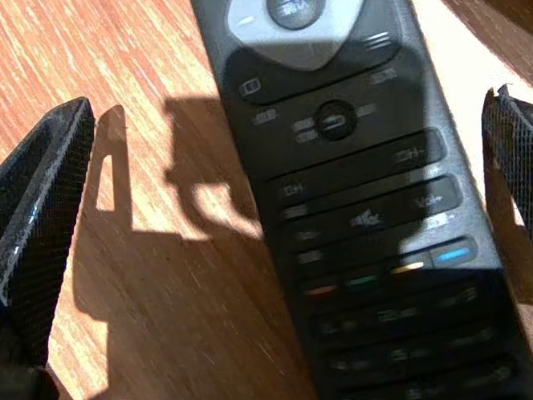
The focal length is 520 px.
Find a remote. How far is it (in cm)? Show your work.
Pixel: (327, 116)
Opposite edges: (240, 158), (441, 92)
Apparent size = √((441 - 240)² + (158 - 92)²) = 212 px
True size ≈ 4.5 cm
Distance = focal length × true size / apparent size = 520 × 4.5 / 212 = 11.0 cm
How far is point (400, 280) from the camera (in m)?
0.109
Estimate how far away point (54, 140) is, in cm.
9.9
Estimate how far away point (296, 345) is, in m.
0.140
